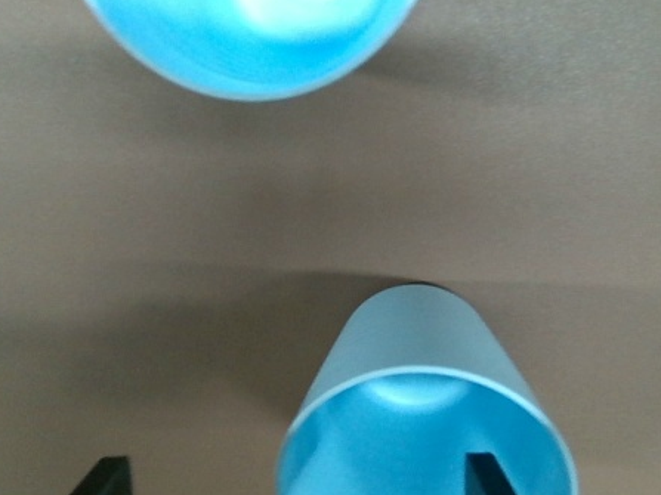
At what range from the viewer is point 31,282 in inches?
9.27

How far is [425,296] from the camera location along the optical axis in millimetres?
204

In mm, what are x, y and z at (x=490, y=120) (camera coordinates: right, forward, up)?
(55, 196, 44)

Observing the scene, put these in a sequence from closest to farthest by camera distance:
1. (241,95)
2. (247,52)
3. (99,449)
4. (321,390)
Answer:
(241,95), (321,390), (247,52), (99,449)

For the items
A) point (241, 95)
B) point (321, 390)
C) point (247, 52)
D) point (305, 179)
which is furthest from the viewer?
point (305, 179)

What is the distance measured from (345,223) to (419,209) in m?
0.028

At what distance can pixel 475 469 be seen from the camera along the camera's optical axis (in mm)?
135

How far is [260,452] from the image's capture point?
0.809 feet

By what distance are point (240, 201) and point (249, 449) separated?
11.0cm

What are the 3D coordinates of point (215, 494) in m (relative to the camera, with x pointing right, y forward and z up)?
(-0.052, 0.256, -0.111)

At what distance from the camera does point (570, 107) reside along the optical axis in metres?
0.192

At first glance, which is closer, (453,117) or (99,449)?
(453,117)

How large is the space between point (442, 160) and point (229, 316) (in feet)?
0.338

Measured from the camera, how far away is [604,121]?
19.2 centimetres

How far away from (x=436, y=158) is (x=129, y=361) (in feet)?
0.496

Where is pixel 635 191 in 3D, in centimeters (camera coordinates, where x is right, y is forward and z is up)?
(10.6, 19.7, 2.0)

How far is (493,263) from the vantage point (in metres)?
0.210

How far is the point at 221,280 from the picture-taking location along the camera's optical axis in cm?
22.5

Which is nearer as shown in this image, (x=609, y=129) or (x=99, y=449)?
(x=609, y=129)

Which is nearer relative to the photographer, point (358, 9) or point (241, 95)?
point (241, 95)

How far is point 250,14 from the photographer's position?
192 mm

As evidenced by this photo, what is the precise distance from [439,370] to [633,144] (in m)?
0.112

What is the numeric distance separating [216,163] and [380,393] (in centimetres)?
11.0
